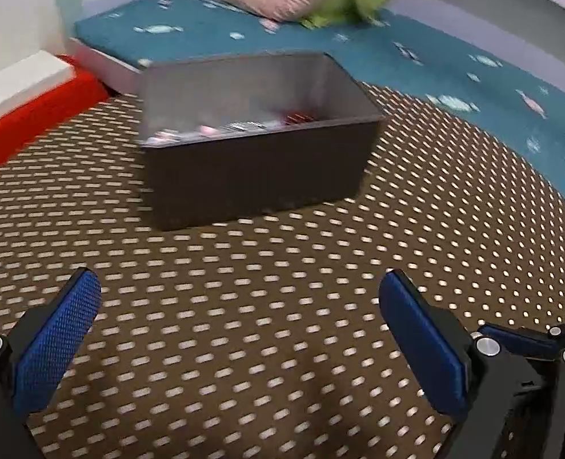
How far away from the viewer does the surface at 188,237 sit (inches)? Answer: 8.3 in
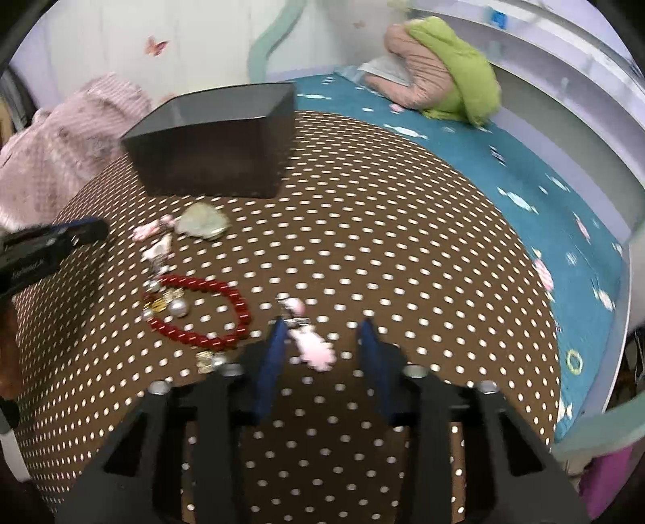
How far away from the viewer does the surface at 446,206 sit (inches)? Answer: 7.4 in
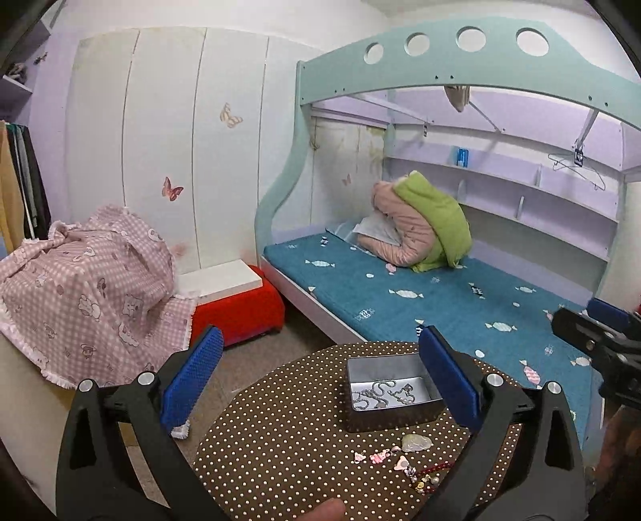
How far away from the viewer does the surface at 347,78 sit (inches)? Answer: 38.2 in
